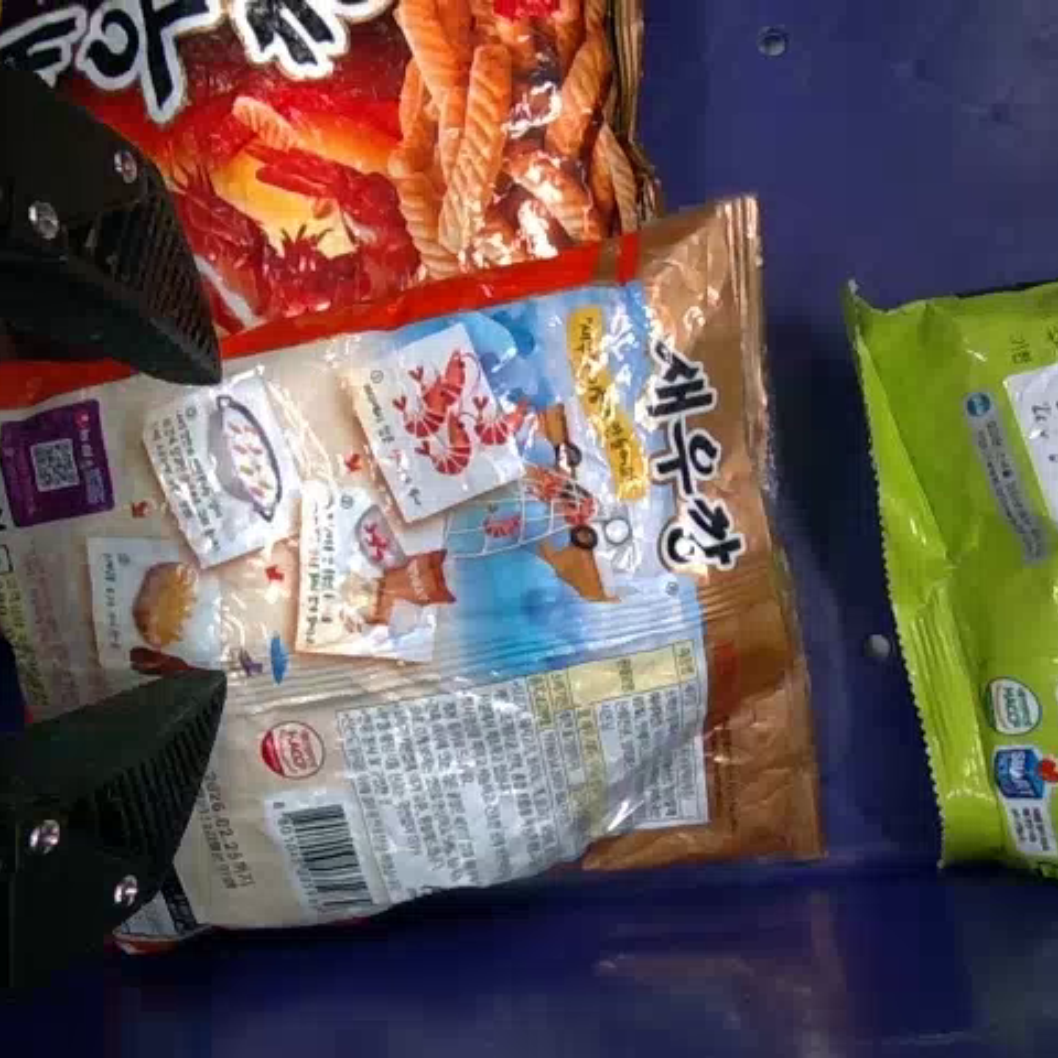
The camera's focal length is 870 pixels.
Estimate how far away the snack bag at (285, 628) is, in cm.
21.6
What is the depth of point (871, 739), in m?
0.242
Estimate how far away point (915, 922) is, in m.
0.200
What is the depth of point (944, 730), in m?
0.209
